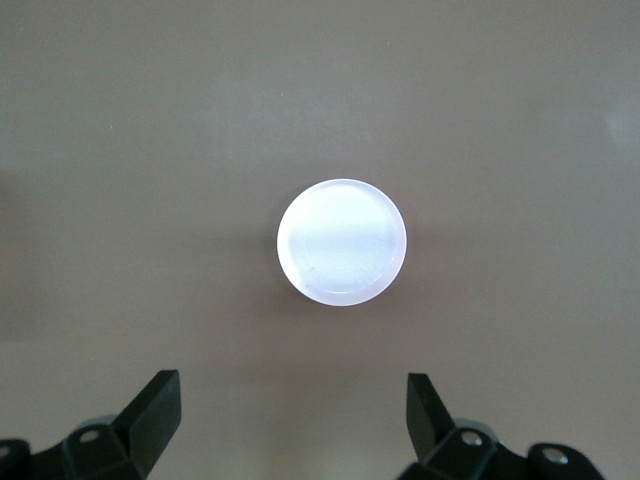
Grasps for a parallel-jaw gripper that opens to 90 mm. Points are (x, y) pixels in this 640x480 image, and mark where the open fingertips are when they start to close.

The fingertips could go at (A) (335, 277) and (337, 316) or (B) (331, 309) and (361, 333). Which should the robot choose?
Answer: A

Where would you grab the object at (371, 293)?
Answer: [[347, 205], [350, 163]]

